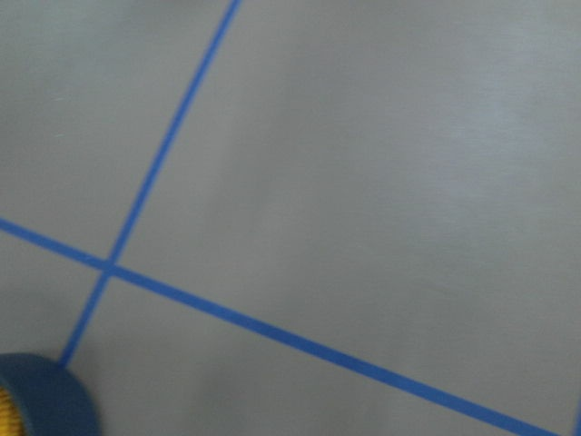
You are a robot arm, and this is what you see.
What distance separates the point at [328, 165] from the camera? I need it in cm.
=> 37.2 centimeters.
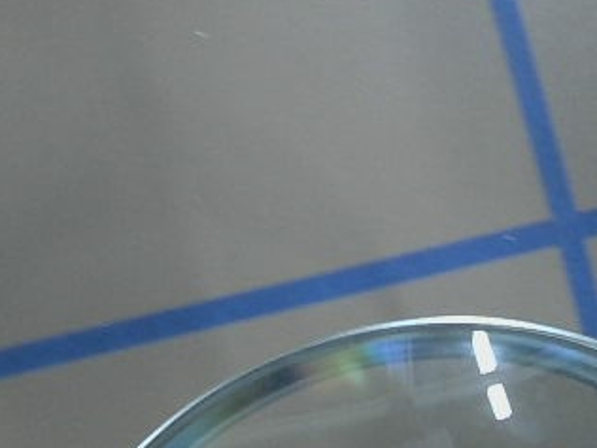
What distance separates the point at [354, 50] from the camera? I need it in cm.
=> 32.9 centimeters.
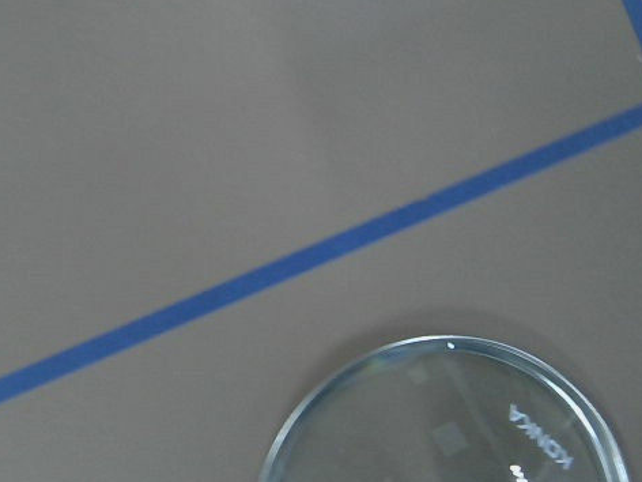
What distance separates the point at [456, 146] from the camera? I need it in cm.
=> 30.2 centimeters.
